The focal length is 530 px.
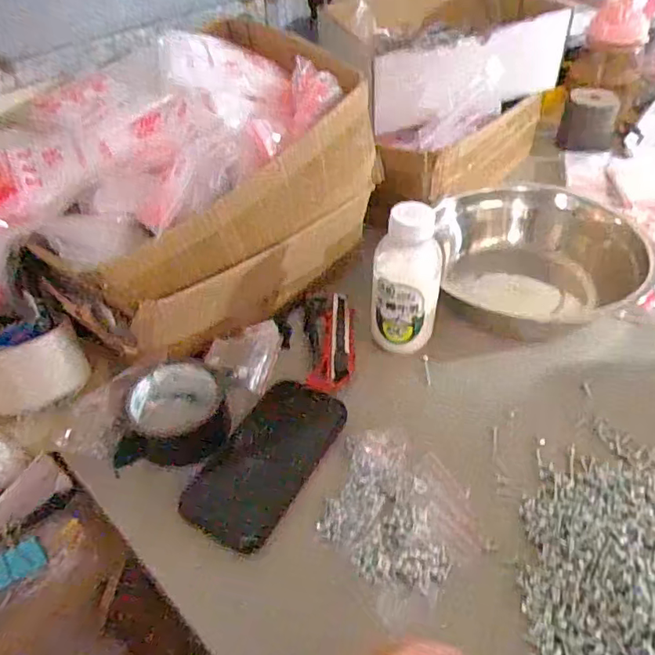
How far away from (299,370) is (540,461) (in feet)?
0.789

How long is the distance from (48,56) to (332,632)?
630 millimetres

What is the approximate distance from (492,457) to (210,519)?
0.814 feet

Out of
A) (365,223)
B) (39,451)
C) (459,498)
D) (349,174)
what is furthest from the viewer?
(365,223)

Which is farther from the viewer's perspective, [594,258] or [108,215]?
[594,258]

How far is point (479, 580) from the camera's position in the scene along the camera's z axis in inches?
15.48

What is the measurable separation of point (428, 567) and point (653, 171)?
714 millimetres

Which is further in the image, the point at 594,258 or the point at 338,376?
the point at 594,258

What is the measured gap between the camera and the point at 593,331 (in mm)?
601

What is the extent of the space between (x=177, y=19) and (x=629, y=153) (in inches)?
27.59

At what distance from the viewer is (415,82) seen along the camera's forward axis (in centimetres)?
67.0

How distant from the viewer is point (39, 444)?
0.495 m

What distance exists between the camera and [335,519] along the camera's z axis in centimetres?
43.1

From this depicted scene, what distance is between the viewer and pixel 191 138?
470 millimetres

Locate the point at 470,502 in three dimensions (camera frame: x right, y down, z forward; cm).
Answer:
(11.7, 14.3, 43.7)

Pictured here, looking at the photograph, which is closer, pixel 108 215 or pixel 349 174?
pixel 108 215

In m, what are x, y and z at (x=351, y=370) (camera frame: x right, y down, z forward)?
(0.024, 0.044, 0.546)

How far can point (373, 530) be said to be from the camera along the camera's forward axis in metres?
0.420

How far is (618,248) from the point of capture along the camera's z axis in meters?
0.578

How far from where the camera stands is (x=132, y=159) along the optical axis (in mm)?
469

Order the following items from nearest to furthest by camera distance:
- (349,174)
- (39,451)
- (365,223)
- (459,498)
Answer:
1. (459,498)
2. (39,451)
3. (349,174)
4. (365,223)

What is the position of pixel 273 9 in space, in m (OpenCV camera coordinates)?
(-0.076, -0.445, 0.746)

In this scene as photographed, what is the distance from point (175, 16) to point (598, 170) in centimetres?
64.4
